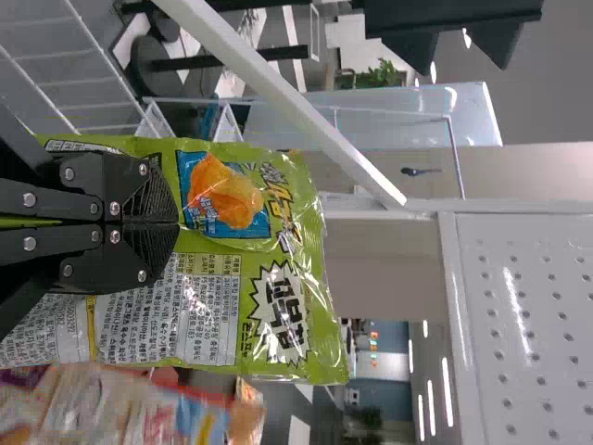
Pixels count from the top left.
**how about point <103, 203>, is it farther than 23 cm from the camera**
No

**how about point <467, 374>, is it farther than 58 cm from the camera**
No

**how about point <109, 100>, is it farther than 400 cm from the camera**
No

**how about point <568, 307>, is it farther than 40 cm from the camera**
No

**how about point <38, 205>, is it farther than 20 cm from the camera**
No

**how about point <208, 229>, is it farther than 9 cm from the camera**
Yes

